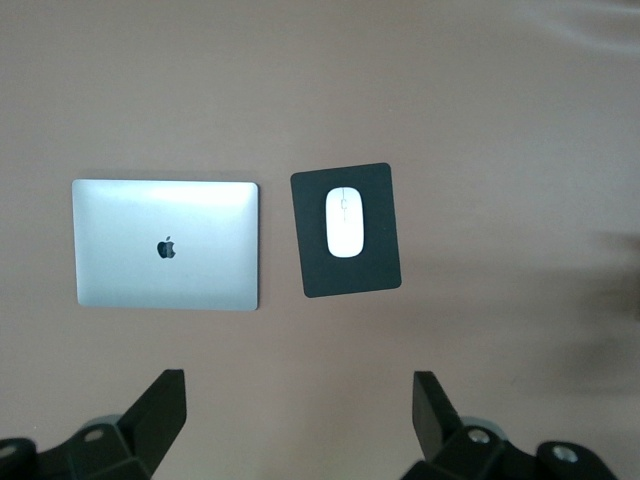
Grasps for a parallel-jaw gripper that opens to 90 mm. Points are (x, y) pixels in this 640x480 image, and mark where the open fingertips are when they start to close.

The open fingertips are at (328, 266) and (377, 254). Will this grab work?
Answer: No

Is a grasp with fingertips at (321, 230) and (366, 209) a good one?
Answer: Yes

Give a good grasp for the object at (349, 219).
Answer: [[321, 224], [368, 221]]

